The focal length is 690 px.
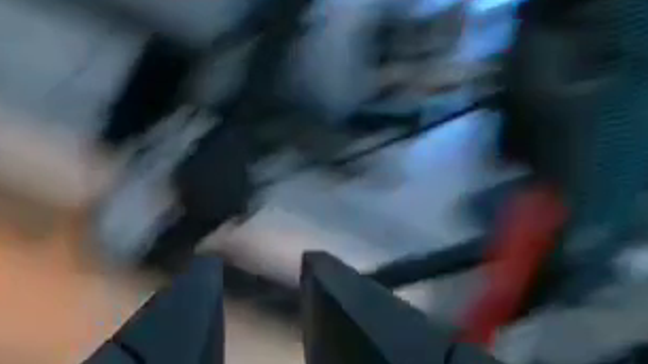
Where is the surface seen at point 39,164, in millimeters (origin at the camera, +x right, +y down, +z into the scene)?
(-322, -19, 738)

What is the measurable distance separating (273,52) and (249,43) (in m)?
0.023

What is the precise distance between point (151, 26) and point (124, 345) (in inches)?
34.30

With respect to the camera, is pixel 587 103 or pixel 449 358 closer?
pixel 449 358

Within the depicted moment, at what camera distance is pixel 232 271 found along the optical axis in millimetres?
753

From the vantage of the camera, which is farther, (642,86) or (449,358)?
(642,86)

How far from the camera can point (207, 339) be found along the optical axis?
7.5 cm

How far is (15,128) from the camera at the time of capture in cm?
76.5

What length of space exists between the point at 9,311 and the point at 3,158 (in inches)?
8.51

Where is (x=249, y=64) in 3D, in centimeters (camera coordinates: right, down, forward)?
(-7.1, -11.0, 64.2)

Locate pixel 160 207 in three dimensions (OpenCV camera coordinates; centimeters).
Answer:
(-17.6, 2.7, 72.2)

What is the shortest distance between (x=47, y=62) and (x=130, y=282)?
2.095 m

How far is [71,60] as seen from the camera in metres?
2.562

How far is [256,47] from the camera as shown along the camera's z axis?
0.637 meters

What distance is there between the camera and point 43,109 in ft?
7.355

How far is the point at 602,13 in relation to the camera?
28.8 cm

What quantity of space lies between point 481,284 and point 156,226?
0.330 metres

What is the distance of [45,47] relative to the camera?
2.579m

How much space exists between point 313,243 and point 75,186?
325mm

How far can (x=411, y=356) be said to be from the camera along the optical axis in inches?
2.94
